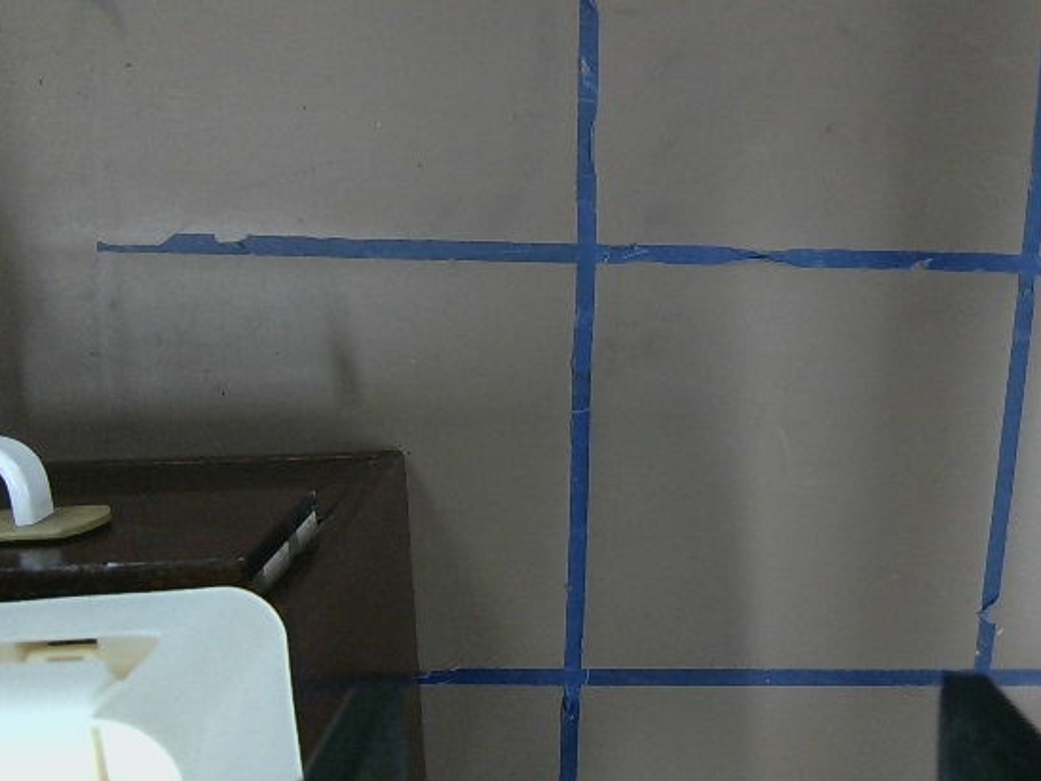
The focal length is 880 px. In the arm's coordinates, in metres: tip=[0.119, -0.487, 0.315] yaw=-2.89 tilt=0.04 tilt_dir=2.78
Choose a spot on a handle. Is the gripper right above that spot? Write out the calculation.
Handle: pixel (21, 474)
Going straight down, the gripper lands at: (603, 419)
Gap right in the image ≈ -0.232 m
Gap up in the image ≈ 0.005 m (measured in the arm's xy plane; from this camera angle, the point appears below the landing spot)
Image right, in the arm's axes = (cos(yaw), sin(yaw)) = (cos(-2.89), sin(-2.89)) = (-0.969, -0.249)
Image up, in the arm's axes = (-sin(yaw), cos(yaw)) = (0.249, -0.969)
Move = gap right · image right + gap up · image up = -0.232 · (-0.969, -0.249) + 0.005 · (0.249, -0.969) = (0.226, 0.053) m
New position = tip + move = (0.119, -0.487) + (0.226, 0.053) = (0.345, -0.434) m
Length of the move = √(0.226² + 0.053²) = 0.232 m
Lined up (within 0.02 m)? 0.232 ≥ 0.02, so no
